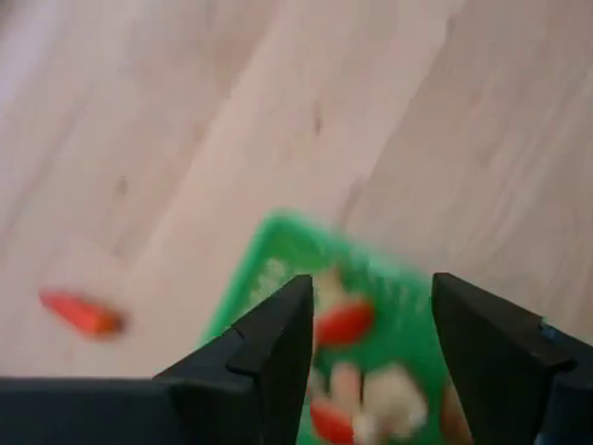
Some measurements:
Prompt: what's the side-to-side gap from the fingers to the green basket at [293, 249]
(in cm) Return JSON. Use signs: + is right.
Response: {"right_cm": -2.5}

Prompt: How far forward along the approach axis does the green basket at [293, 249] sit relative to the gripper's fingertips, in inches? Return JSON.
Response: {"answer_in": 1.6}

